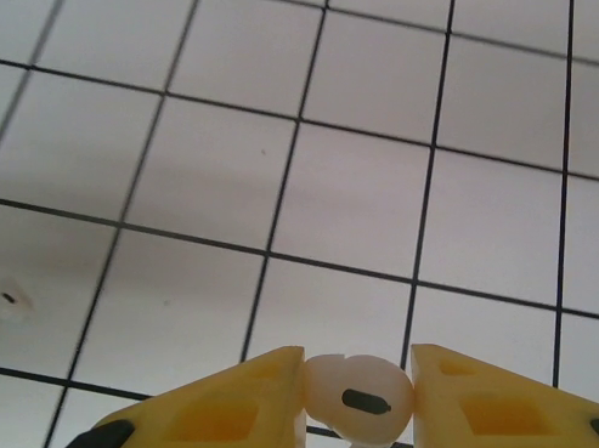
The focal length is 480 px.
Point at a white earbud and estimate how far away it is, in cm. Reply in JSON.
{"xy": [361, 395], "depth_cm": 8.5}
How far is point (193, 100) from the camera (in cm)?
34.8
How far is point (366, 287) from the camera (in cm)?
31.8
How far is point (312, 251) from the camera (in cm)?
32.2
